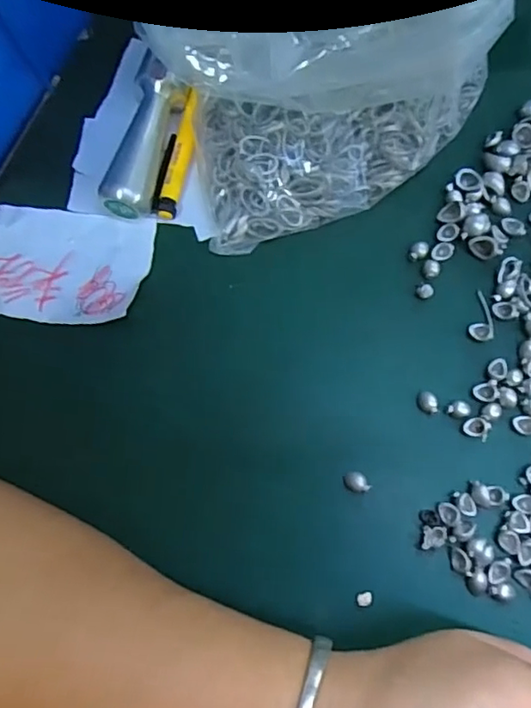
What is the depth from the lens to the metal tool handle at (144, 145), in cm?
25.2
